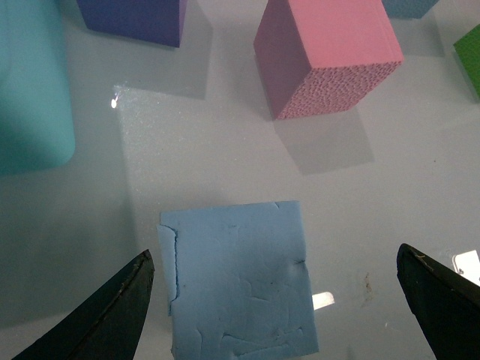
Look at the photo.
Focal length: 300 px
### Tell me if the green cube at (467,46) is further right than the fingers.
yes

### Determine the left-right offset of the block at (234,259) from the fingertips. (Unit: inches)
left by 0.4 inches

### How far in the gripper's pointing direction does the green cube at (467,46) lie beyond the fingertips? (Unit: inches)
approx. 7.9 inches

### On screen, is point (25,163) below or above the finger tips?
above

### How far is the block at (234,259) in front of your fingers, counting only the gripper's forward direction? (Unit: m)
approx. 0.008 meters

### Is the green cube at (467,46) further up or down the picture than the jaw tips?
up

